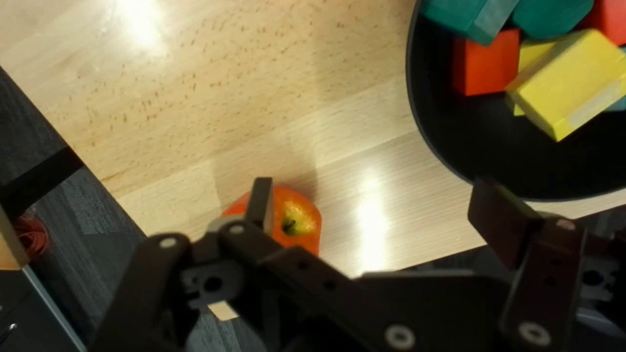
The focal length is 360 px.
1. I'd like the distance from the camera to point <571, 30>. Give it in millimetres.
about 191 mm
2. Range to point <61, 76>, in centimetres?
about 25.5 cm
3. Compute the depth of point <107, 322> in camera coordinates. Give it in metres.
about 0.076 m
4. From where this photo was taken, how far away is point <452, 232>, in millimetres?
about 299 mm
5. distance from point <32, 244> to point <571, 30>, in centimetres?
about 185.3 cm
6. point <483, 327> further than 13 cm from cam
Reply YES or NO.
NO
